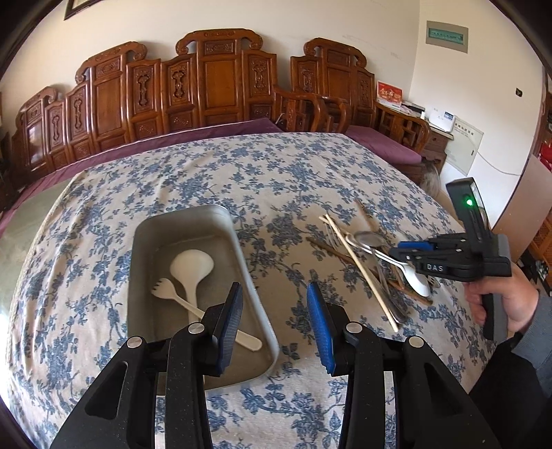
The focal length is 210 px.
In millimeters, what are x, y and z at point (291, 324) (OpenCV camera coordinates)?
(16, 95, 212)

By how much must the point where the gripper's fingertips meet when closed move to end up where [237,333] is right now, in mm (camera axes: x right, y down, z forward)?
(-37, 63, 63)

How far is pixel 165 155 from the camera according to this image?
0.507m

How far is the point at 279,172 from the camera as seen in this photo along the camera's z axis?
447 mm

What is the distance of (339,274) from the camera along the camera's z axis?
0.263 m

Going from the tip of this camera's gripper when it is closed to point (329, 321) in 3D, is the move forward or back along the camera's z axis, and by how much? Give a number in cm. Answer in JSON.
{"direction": "back", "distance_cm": 4.8}

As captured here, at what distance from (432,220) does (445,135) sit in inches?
56.64

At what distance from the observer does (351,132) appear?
106.0 cm

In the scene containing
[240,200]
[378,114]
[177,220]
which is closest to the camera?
[177,220]

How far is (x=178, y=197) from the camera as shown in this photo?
14.35 inches

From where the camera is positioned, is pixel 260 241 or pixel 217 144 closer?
pixel 260 241

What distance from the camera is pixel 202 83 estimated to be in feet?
3.113

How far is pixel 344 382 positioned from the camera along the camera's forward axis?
0.164m

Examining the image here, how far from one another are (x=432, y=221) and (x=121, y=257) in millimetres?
586

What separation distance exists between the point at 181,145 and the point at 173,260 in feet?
1.539

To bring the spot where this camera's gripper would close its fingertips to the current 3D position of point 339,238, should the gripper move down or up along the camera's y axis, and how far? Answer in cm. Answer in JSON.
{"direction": "up", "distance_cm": 3.0}

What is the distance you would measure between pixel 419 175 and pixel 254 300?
137.1 cm

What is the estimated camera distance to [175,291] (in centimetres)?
20.5

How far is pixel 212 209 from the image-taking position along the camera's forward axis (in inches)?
10.35

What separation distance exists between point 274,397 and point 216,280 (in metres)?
0.148

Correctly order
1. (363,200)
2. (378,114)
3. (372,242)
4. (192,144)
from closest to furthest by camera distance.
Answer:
1. (372,242)
2. (363,200)
3. (192,144)
4. (378,114)

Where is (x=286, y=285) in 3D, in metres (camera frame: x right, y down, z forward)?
(0.013, 0.060, 0.247)

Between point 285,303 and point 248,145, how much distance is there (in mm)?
476

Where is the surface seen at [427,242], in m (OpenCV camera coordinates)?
(0.224, 0.011, 0.254)

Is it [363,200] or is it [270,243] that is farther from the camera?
[363,200]

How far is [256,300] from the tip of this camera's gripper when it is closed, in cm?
5.7

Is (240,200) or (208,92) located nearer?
(240,200)
